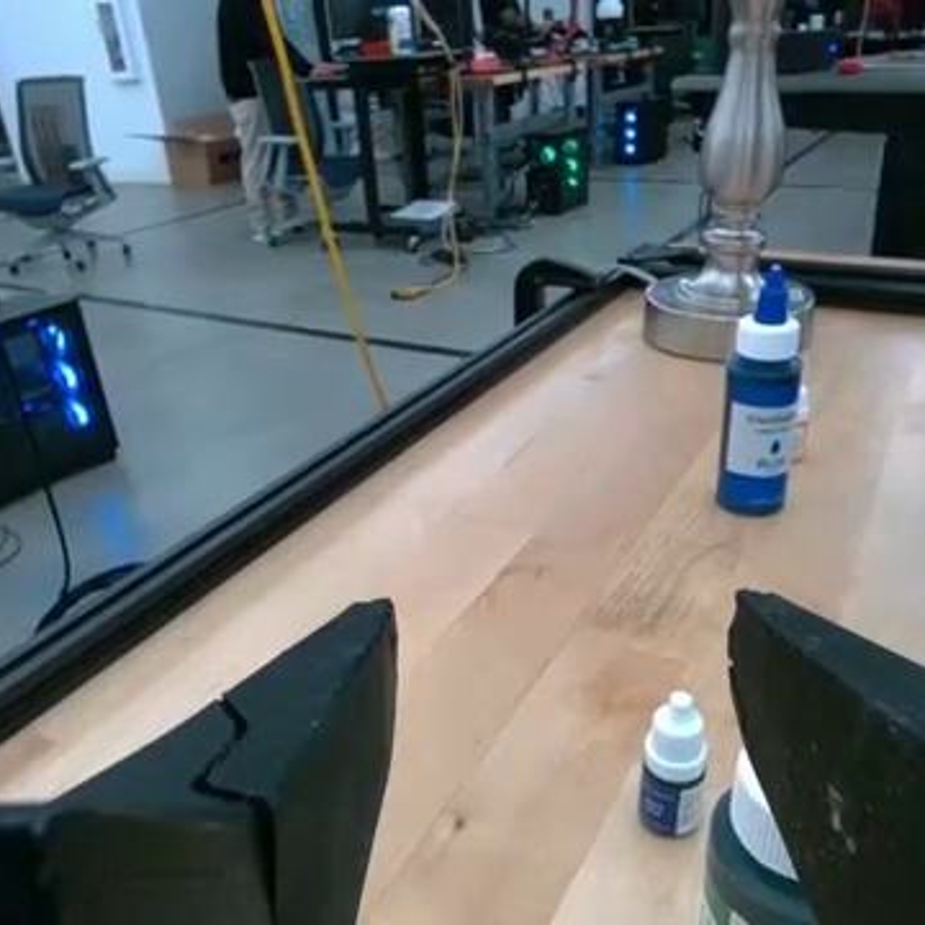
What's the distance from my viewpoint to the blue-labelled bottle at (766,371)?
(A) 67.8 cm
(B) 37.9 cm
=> B
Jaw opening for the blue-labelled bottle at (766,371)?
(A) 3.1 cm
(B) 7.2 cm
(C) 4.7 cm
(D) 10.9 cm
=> A
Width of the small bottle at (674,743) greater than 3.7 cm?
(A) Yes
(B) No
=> B
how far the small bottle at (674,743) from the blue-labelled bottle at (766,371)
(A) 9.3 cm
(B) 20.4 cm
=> B
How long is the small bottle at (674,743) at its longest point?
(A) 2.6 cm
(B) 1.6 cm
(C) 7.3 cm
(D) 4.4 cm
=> D
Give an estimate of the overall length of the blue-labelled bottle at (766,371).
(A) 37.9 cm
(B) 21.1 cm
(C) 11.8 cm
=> C
